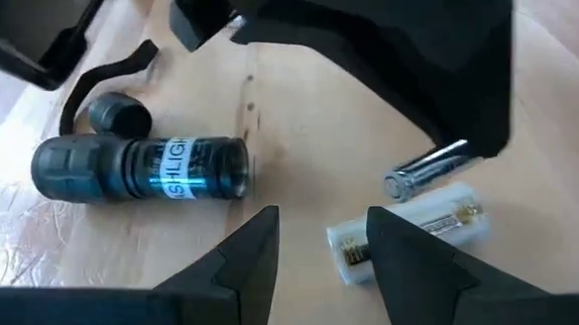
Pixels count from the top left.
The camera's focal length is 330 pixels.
Query: Longest visible extent of the flashlight at <138, 168>? Use a full sentence.
Result: Along its longest axis, the flashlight at <138, 168> measures 9.8 cm.
Query: How wide do my fingers need to spread to hold the flashlight at <138, 168>? Use a full sentence.
Result: The true width of the flashlight at <138, 168> is 2.7 cm.
Query: What distance is the flashlight at <138, 168> from the camera at? Use a full sentence.
Result: The distance between the lens and the flashlight at <138, 168> is 14.1 cm.
